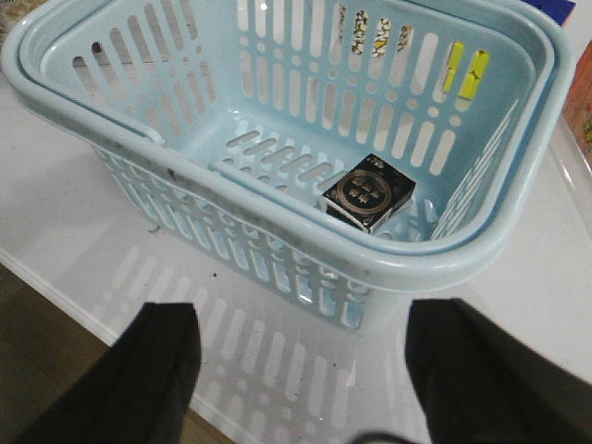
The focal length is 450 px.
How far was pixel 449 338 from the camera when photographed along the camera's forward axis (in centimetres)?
9.4

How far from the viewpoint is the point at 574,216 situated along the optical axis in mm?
429

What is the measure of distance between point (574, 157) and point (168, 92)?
0.405 metres

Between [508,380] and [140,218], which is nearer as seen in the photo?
[508,380]

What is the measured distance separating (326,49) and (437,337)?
1.103 ft

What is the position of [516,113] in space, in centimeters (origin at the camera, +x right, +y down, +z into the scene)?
(13.1, -5.8, 27.0)

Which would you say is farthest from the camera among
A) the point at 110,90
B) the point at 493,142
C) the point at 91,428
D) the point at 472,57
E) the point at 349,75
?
the point at 349,75

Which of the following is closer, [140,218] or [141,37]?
[141,37]

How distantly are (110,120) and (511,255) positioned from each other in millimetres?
344

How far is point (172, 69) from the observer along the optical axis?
40.6 centimetres

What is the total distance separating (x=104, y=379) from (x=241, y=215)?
0.147m

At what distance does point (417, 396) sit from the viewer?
104mm

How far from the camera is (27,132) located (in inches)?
19.40

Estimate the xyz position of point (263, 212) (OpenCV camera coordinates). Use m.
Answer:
(-0.014, 0.000, 0.214)

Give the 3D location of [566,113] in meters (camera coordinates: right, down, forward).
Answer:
(0.288, -0.103, 0.484)

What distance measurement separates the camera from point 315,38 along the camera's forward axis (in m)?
0.403

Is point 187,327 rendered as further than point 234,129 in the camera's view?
No

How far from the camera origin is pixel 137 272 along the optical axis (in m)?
0.401

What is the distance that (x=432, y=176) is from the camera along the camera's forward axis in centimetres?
42.3

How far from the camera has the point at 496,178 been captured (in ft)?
0.729

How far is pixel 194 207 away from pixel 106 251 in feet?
0.467

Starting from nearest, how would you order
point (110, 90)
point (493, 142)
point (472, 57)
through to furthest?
point (493, 142), point (472, 57), point (110, 90)

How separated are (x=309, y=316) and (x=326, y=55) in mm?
223
